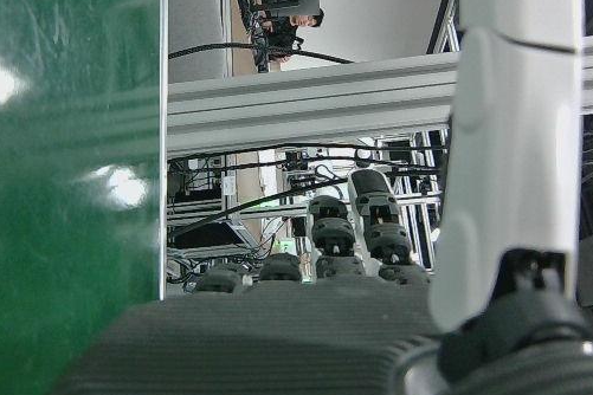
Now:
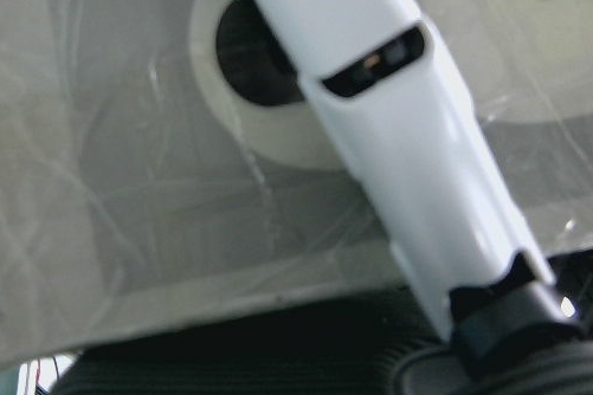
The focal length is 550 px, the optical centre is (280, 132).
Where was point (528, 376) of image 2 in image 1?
on the gripper
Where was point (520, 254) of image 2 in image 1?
moved
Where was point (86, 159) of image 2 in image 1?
out of view
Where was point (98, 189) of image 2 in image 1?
out of view
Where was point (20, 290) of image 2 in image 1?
out of view
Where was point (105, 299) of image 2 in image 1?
out of view
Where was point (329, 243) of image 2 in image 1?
out of view
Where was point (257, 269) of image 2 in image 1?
out of view
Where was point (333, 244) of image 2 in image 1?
out of view
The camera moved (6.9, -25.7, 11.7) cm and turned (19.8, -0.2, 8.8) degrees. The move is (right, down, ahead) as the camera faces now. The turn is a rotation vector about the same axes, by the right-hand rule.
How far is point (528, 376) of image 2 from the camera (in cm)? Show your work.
Match in image 1: it moves with the camera, so can't triangulate
Depth ≈ 11.4 cm
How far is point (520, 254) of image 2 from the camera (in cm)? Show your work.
Match in image 1: it moved, so can't triangulate
Depth ≈ 14.2 cm
